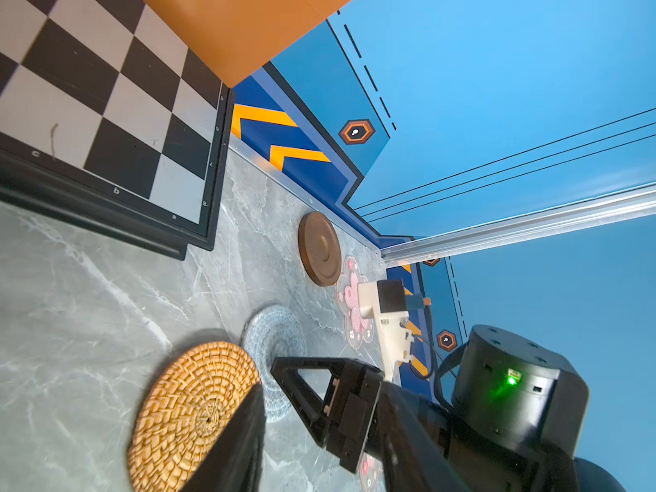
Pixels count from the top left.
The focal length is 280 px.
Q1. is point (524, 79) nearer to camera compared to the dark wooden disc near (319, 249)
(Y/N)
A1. Y

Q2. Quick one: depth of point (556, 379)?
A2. around 18.0 cm

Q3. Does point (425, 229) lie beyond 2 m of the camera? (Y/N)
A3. N

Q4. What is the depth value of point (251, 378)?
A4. around 25.4 cm

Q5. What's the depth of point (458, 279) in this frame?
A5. around 69.5 cm

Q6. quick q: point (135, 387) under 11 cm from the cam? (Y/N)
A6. N

